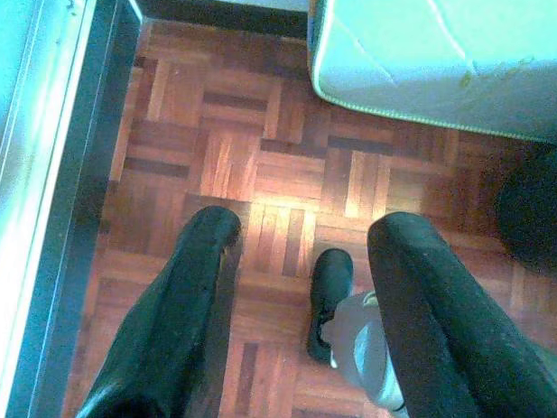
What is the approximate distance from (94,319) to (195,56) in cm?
50.6

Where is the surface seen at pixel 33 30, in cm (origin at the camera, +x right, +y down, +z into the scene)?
(-36.5, -26.7, 54.1)

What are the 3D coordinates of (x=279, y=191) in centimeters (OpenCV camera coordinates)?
(0.1, -3.0, 65.5)

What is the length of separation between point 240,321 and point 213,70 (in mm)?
460

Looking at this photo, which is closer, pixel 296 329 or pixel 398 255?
pixel 398 255

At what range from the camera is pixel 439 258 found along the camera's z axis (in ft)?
0.25

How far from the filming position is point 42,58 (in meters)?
0.55

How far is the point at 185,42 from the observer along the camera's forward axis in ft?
2.26

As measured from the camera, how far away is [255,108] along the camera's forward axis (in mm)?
670

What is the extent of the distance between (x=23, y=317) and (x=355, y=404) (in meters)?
0.53

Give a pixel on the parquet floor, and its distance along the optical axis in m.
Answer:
[278, 166], 0.660 m

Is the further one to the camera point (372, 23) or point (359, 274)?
point (359, 274)

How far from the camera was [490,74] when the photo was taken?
492mm

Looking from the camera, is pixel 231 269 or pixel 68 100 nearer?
pixel 231 269

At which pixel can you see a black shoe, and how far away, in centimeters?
[329, 296], 61.0 centimeters

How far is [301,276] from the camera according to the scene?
25.24 inches

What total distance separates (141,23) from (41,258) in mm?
466

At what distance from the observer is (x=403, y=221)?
0.305ft

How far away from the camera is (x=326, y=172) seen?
66.0 centimetres
